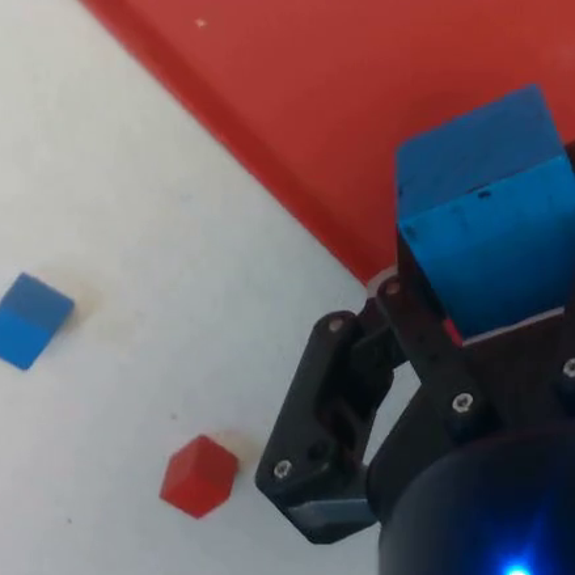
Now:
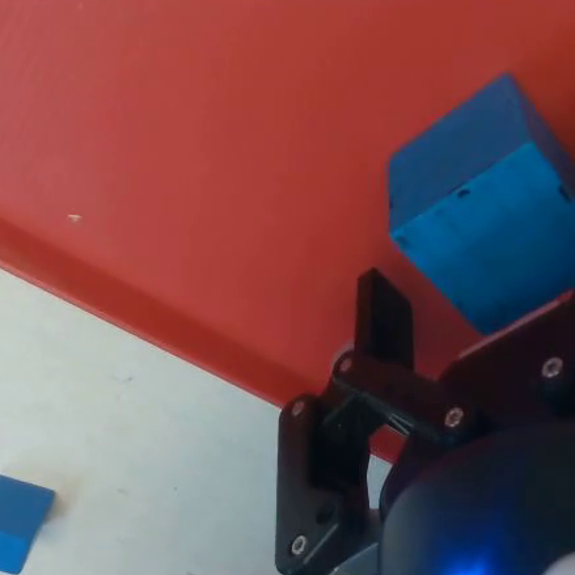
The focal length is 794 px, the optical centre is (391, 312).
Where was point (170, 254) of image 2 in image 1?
[271, 79]
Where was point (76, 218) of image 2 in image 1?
[202, 23]
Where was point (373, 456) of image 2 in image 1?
hidden
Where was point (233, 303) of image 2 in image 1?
[310, 140]
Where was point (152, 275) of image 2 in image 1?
[248, 96]
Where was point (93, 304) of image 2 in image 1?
[195, 106]
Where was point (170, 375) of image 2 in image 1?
[228, 201]
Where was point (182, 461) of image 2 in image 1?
[207, 293]
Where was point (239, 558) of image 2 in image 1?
[224, 406]
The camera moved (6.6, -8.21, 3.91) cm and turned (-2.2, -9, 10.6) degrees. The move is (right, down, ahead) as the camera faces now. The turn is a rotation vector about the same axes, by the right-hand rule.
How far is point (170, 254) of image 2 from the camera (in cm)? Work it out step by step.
In image 1: (271, 79)
Lens distortion: small
Corrected for the turn = (271, 79) rotated by (2.2, 9, -10.6) degrees = (352, 64)
Shift in y = 64 − 254 = -190 px
Pixels from centre = 64 − 312 = -248 px
Depth = (focal length × move down − pixels from centre × move ahead) ÷ shift = (794 × (-8.21) − (-248) × 3.91) ÷ (-190) = (-6518.74 − (-969.68)) ÷ (-190) = -5549.06 ÷ (-190) = 29.2 cm
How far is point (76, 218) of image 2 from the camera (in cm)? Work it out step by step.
In image 1: (202, 23)
Lens distortion: small
Corrected for the turn = (202, 23) rotated by (2.2, 9, -10.6) degrees = (276, 25)
Shift in x = 276 − 76 = 200 px
Pixels from centre = 276 − 391 = -115 px
Depth = (focal length × move right − pixels from centre × move ahead) ÷ shift = (794 × 6.6 − (-115) × 3.91) ÷ 200 = (5240.4 − (-449.65)) ÷ 200 = 5690.05 ÷ 200 = 28.5 cm
